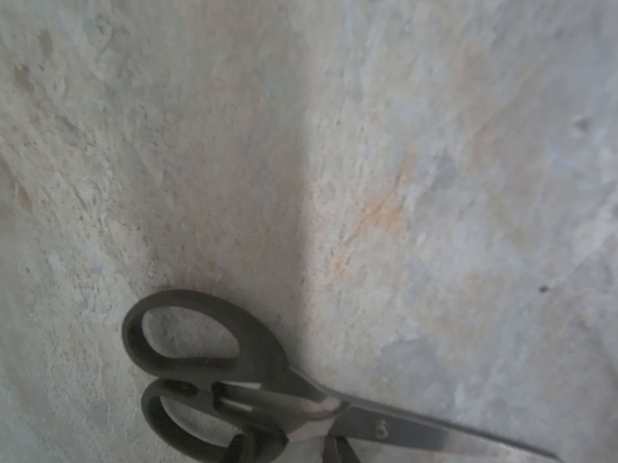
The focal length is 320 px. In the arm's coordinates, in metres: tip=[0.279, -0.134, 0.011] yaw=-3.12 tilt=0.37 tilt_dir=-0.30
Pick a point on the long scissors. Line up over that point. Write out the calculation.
Long scissors: pixel (250, 390)
Where the gripper would land: (293, 443)
Offset right in the picture ≈ -0.012 m
Offset up in the picture ≈ 0.016 m
Picture right, in the arm's axes = (cos(yaw), sin(yaw)) = (cos(-3.12), sin(-3.12)) = (-1.000, -0.022)
Picture up, in the arm's axes = (-sin(yaw), cos(yaw)) = (0.022, -1.000)
Move = offset right * picture right + offset up * picture up = -0.012 * (-1.000, -0.022) + 0.016 * (0.022, -1.000) = (0.012, -0.016) m
New position = tip + move = (0.279, -0.134) + (0.012, -0.016) = (0.291, -0.150) m
Length of the move = sqrt(0.012^2 + (-0.016)^2) = 0.02000 m
Lined up before the move (within 0.02 m)? 0.02000 >= 0.02, so no
